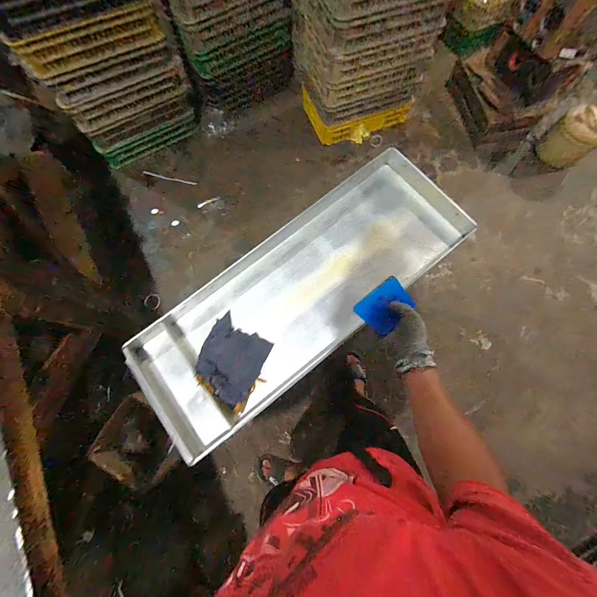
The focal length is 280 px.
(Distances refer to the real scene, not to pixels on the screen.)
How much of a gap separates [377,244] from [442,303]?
961 millimetres

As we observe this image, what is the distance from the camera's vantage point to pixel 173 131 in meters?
1.757

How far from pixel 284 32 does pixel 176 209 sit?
121.5 cm

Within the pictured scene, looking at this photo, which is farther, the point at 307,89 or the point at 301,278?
the point at 307,89

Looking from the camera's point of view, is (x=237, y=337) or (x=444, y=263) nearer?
(x=237, y=337)

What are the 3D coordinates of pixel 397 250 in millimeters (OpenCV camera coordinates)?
(293, -143, 824)

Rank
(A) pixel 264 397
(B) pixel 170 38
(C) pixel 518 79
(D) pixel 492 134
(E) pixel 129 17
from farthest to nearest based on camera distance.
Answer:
(D) pixel 492 134 > (C) pixel 518 79 > (B) pixel 170 38 > (E) pixel 129 17 > (A) pixel 264 397

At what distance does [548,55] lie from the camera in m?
1.517

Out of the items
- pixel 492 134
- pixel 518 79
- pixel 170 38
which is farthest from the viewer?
pixel 492 134

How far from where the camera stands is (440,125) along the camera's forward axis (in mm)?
2083

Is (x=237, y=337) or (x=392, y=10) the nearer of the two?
(x=237, y=337)

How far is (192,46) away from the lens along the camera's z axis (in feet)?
5.019

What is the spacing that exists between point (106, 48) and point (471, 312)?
7.518 feet

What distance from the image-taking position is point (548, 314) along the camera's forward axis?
1638mm

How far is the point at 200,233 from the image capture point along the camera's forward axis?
1664mm

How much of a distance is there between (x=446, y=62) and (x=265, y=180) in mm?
1528

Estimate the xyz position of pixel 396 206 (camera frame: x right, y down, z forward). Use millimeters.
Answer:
(305, -285, 862)

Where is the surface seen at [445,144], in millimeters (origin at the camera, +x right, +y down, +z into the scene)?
(1064, -1111, 2009)

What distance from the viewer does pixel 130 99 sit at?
5.011ft

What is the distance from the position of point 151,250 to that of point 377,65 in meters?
1.621

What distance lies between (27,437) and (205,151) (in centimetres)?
180.0

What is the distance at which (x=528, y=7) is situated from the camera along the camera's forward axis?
1539mm

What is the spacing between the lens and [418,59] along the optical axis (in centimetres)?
154.2
